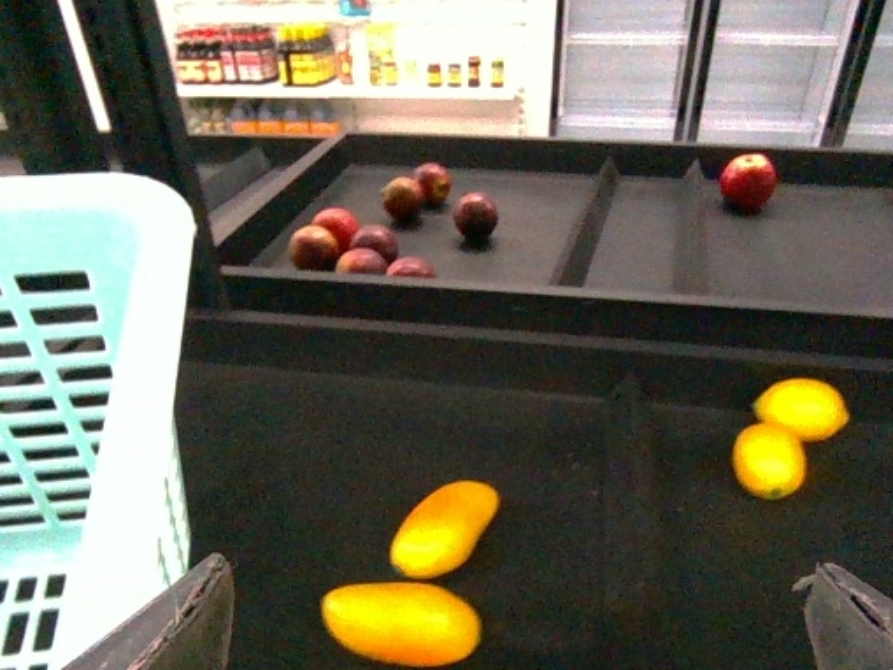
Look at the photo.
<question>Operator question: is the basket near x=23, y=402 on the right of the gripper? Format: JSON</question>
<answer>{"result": false}</answer>
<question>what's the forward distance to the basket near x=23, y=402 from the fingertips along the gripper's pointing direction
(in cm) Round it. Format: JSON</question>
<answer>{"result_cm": 21}</answer>
